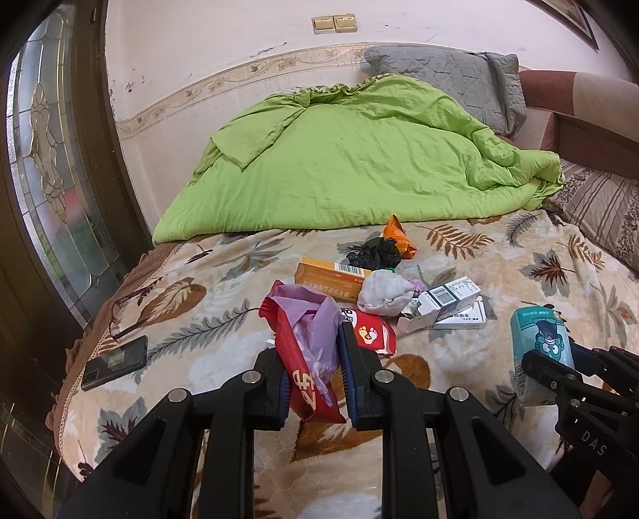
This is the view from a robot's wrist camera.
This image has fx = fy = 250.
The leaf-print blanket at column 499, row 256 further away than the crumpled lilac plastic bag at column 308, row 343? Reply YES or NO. YES.
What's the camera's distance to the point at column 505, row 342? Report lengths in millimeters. Roughly 227 mm.
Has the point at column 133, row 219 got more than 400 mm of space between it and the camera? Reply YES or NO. YES.
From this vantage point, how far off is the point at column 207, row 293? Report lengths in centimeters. Roughly 42.2 cm.
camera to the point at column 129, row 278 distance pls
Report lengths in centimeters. Roughly 51.4 cm.
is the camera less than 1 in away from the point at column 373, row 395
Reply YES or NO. NO.
